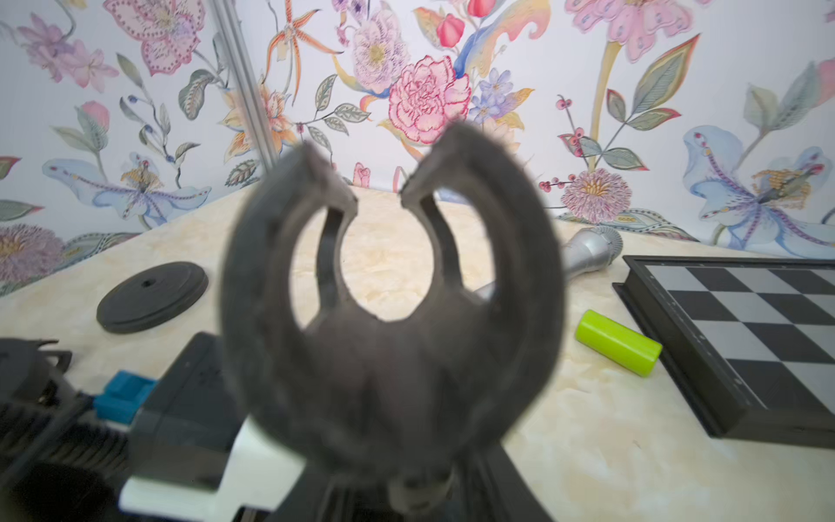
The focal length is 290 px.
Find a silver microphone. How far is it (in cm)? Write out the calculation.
Position in the image: (592, 249)
Edge pixels: (583, 229), (597, 269)
Size in pixels = √((597 − 583)² + (269 − 229)²) = 42 px
True size ≈ 4.7 cm
Distance from the camera = focal length × true size ÷ size in pixels = 290 × 4.7 ÷ 42 = 32.5 cm
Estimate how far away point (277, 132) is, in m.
0.714
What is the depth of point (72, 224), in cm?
48.4
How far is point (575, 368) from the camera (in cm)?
26.2
